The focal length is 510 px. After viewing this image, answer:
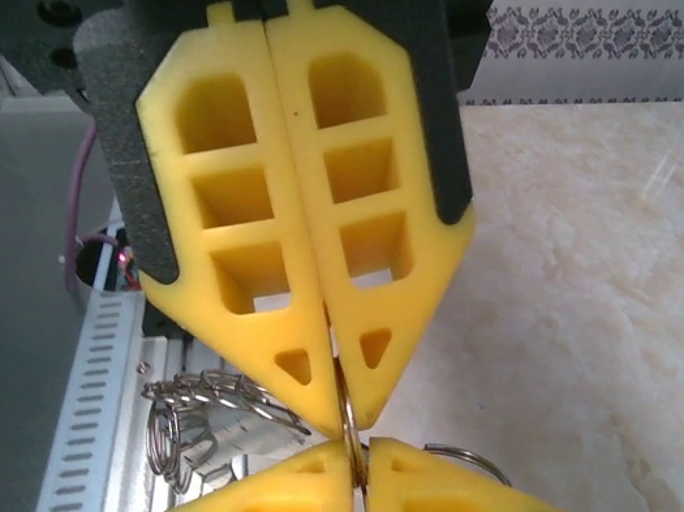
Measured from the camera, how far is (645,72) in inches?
30.65

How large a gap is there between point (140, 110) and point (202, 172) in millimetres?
12

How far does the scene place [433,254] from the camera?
7.7cm

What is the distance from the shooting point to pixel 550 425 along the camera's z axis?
1.225 ft

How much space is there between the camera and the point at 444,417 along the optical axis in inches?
14.75

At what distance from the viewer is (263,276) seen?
0.088 metres

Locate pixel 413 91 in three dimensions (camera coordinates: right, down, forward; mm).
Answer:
(11, -24, 75)

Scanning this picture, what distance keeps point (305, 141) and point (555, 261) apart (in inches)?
18.58

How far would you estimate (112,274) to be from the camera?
0.463m

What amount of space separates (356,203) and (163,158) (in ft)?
0.093

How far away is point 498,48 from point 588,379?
0.507 meters

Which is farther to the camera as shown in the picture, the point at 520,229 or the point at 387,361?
the point at 520,229

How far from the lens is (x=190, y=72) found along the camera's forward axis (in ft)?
0.241

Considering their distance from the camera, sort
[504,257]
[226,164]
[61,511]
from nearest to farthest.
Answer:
[226,164] → [61,511] → [504,257]

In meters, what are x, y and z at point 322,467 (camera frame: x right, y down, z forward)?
(-0.003, 0.033, 0.079)

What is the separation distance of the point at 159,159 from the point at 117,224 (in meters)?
0.475

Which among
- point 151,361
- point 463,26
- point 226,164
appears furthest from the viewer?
point 151,361

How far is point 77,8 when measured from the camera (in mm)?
87

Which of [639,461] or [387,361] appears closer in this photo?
[387,361]

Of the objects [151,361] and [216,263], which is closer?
[216,263]

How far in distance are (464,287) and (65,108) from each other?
0.526 metres

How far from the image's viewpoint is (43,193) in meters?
0.530

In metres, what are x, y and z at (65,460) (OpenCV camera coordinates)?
(-0.185, 0.137, 0.342)
